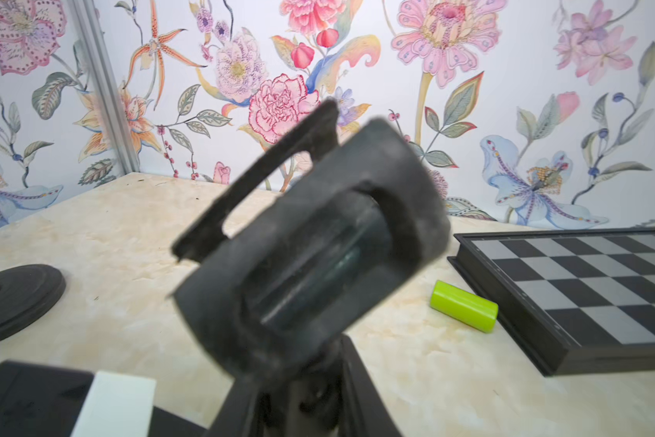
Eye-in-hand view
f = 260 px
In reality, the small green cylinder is 29 millimeters wide.
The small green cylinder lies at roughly 280 millimeters from the camera.
